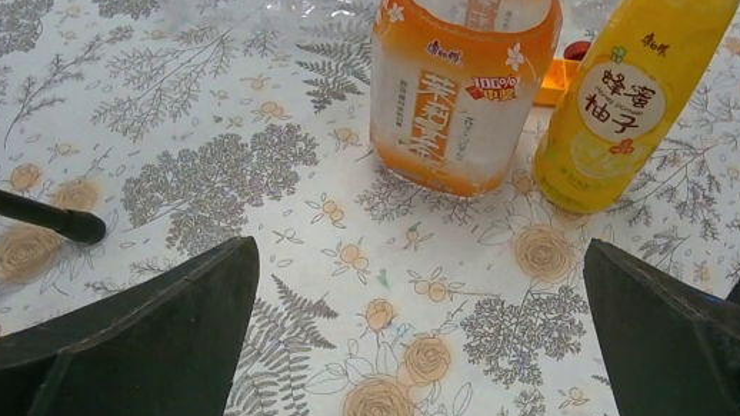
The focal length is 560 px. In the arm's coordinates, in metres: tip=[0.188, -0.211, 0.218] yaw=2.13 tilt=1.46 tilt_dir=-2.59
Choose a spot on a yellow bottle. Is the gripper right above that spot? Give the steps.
Yellow bottle: at (640, 73)
Spot straight below the gripper: (384, 409)
Error right in the image ~ 0.115 m
Error up in the image ~ 0.135 m
Image right, in the arm's axes = (cos(yaw), sin(yaw)) = (cos(2.13), sin(2.13)) = (-0.531, 0.848)
Image up, in the arm's axes = (-sin(yaw), cos(yaw)) = (-0.848, -0.531)
Move = error right * image right + error up * image up = 0.115 * (-0.531, 0.848) + 0.135 * (-0.848, -0.531) = (-0.176, 0.026) m
New position = tip + move = (0.188, -0.211) + (-0.176, 0.026) = (0.012, -0.185) m
Distance to move = sqrt((-0.176)**2 + 0.026**2) = 0.178 m
Lined up (within 0.02 m)? 0.178 >= 0.02, so no
